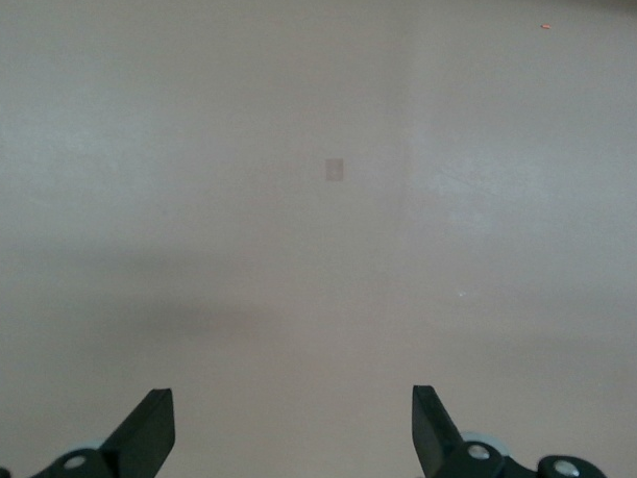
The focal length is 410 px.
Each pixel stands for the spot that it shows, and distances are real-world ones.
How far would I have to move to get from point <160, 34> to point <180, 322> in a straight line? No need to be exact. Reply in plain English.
My estimate is 384 millimetres.

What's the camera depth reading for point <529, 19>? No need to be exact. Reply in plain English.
I'd estimate 534 millimetres.

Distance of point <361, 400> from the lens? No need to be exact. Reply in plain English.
Estimated at 569 millimetres.

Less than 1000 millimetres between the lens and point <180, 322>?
yes

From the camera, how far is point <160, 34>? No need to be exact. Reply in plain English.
Depth: 528 millimetres.

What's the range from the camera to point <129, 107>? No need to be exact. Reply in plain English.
534 millimetres, roughly.

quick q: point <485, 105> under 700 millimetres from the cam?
yes

